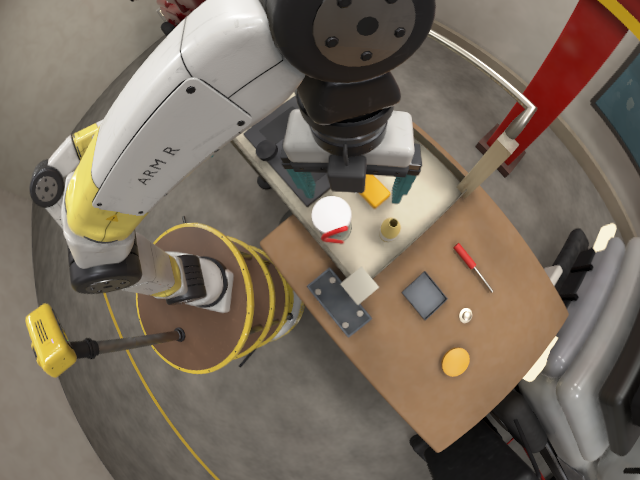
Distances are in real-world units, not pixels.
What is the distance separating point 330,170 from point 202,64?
0.135 m

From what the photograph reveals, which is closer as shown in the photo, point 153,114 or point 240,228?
point 153,114

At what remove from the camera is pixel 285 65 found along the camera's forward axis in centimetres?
8.7

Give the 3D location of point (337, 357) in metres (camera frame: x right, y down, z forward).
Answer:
(0.117, 0.784, 1.519)

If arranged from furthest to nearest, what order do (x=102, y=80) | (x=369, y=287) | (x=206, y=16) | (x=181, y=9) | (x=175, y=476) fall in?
(x=102, y=80) → (x=175, y=476) → (x=181, y=9) → (x=369, y=287) → (x=206, y=16)

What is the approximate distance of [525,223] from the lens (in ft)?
4.856

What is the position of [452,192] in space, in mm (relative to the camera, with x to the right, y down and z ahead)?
(483, -173, 801)

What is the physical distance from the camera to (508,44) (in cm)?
136.5

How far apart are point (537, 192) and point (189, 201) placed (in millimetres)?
3023

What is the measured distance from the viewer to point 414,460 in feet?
4.097

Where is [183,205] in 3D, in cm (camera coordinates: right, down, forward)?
(-120.2, -30.4, 193.5)

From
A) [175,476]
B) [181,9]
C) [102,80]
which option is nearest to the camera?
[181,9]

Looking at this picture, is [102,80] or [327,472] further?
[102,80]

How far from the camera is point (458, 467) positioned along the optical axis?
0.752 meters

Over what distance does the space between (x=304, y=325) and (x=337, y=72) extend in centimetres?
164.0

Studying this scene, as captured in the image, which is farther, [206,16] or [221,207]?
[221,207]

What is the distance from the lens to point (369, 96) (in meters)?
0.119

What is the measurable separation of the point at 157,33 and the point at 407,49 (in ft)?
18.939

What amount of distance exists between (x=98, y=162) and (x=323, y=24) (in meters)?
0.135

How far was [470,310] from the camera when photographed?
2.357 feet

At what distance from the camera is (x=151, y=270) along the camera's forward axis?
320 mm

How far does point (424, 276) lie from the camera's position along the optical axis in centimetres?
76.8

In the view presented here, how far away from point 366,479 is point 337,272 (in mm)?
1848
